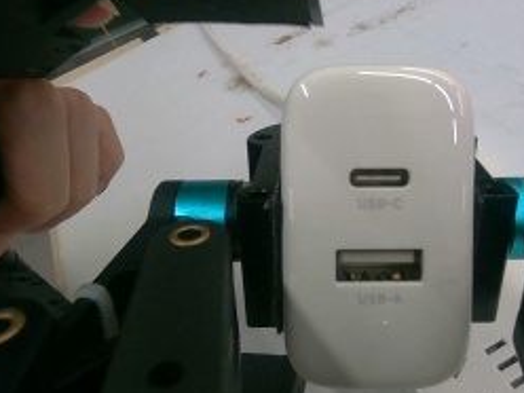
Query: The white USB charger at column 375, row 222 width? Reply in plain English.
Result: Around 3.4 centimeters, I'd say.
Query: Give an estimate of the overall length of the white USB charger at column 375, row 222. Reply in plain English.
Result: Around 5.9 centimeters long.
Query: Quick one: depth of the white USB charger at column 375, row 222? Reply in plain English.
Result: 8.3 centimeters, roughly.
